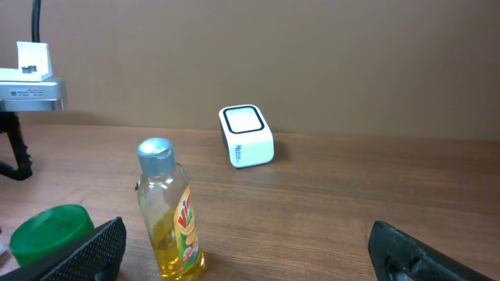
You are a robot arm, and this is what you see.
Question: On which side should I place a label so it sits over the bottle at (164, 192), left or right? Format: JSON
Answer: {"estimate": "left"}

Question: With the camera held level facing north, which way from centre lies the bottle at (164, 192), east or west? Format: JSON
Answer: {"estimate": "west"}

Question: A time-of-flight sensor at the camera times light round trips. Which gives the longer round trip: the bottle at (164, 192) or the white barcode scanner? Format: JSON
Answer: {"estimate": "the white barcode scanner"}

